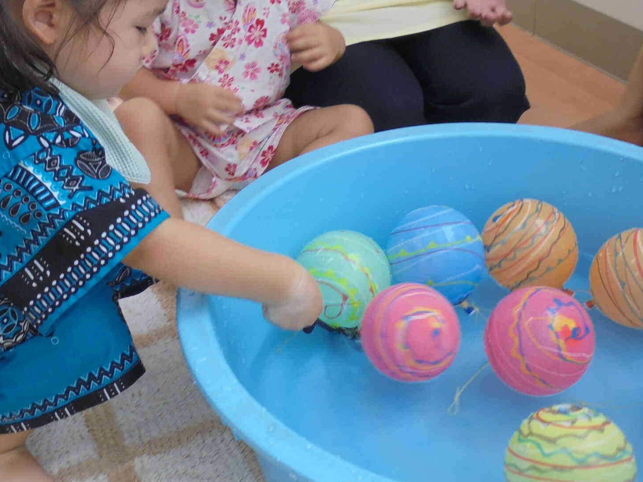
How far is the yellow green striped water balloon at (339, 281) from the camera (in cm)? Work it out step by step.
Endpoints: (344, 230), (344, 333)
True span ≈ 10.8 cm
Apparent span = 333 - 230 = 103 px
Focal length ≈ 860 px
Distance = focal length * true span / apparent span = 860 * 10.8 / 103 = 90.2 cm
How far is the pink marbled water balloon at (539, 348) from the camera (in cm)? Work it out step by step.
Endpoints: (484, 341), (595, 341)
True span ≈ 10.5 cm
Apparent span = 595 - 484 = 111 px
Distance = focal length * true span / apparent span = 860 * 10.5 / 111 = 81.4 cm
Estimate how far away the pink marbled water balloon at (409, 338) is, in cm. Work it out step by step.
Endpoints: (359, 332), (460, 332)
True span ≈ 9.7 cm
Apparent span = 460 - 359 = 101 px
Distance = focal length * true span / apparent span = 860 * 9.7 / 101 = 82.6 cm
